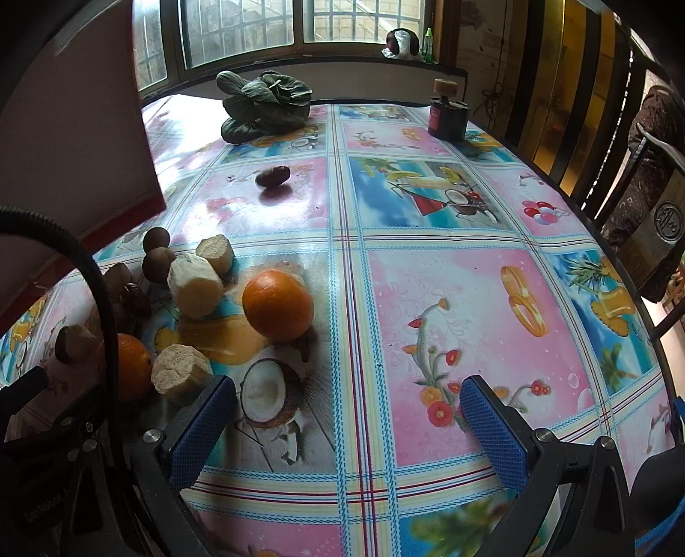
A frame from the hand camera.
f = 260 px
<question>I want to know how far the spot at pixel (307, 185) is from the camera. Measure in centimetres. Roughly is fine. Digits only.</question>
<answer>21</answer>
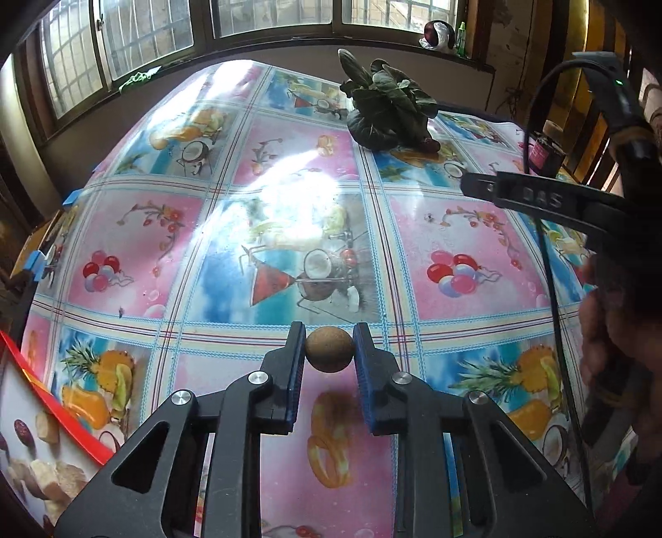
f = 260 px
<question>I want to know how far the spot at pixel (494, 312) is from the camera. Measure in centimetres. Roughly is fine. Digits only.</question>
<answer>15</answer>
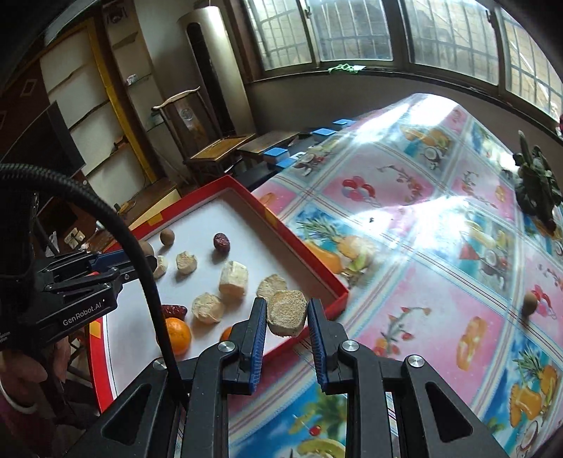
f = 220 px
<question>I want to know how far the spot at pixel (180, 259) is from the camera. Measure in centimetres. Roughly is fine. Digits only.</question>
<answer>23</answer>
